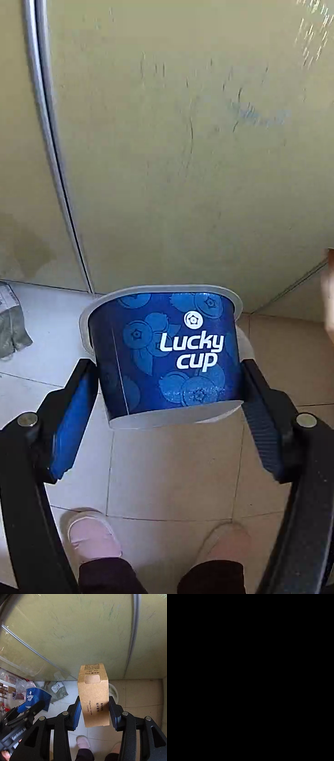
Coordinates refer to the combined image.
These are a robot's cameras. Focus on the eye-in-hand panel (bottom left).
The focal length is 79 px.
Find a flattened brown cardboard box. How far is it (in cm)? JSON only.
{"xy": [94, 695], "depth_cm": 9.9}
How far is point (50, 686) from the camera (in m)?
0.666
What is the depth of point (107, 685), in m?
0.096
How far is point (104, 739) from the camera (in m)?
0.468
